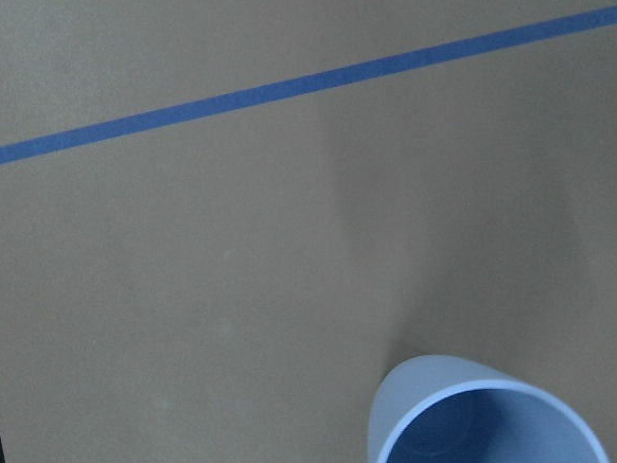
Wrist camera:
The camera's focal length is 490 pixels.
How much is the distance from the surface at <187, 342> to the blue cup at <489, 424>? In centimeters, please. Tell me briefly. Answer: Close to 16.7 cm.
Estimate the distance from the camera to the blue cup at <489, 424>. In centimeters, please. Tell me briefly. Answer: The camera is 25.4 cm from the blue cup at <489, 424>.
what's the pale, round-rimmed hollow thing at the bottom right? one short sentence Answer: It's a light blue cup.
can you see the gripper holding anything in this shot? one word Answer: No
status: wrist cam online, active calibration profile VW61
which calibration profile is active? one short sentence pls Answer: The active calibration profile is VW61.
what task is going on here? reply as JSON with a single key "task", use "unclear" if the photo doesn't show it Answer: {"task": "unclear"}
